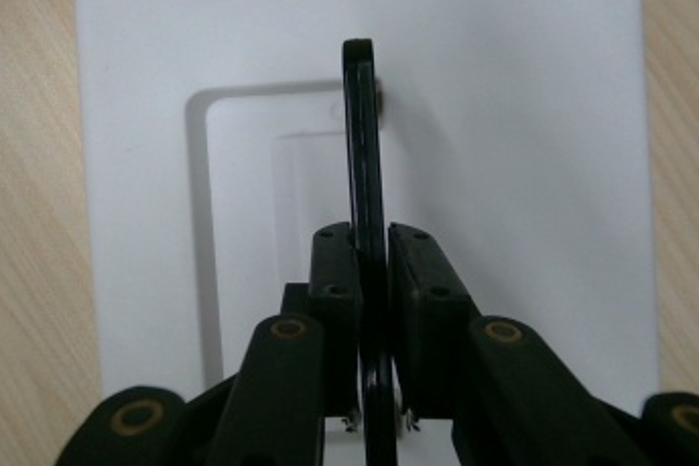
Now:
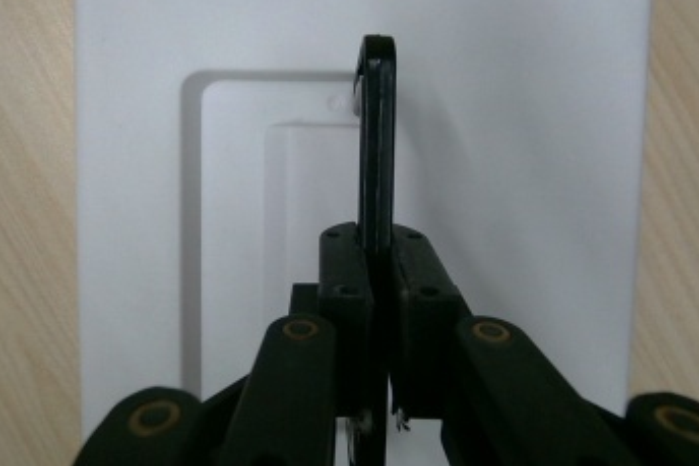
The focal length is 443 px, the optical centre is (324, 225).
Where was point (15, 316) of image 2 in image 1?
[20, 341]
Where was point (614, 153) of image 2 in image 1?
[616, 146]
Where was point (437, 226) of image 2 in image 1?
[442, 227]
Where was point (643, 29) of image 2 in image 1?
[634, 22]
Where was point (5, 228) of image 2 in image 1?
[8, 253]
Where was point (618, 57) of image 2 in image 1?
[612, 51]
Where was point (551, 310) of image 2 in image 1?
[564, 308]
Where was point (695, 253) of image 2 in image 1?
out of view
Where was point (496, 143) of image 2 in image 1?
[496, 142]
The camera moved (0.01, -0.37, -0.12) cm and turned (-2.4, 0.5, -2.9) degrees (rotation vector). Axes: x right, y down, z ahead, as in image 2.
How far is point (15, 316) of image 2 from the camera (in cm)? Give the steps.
In image 1: (20, 341)
Lens distortion: small
Corrected for the turn = (20, 341) rotated by (2.4, -0.5, 2.9) degrees = (12, 307)
Shift in y = 307 − 316 = -9 px, too small to triangulate
Depth ≈ 16.2 cm
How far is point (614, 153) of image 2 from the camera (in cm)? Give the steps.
In image 1: (616, 146)
Lens distortion: small
Corrected for the turn = (616, 146) rotated by (2.4, -0.5, 2.9) degrees = (617, 142)
Shift in y = 142 − 153 = -11 px
Pixels from centre = 142 − 225 = -83 px
Depth = (focal length × move down − pixels from centre × move ahead) ÷ shift = (443 × (-0.37) − (-83) × (-0.12)) ÷ (-11) = (-163.91 − 9.96) ÷ (-11) = -173.87 ÷ (-11) = 15.8 cm
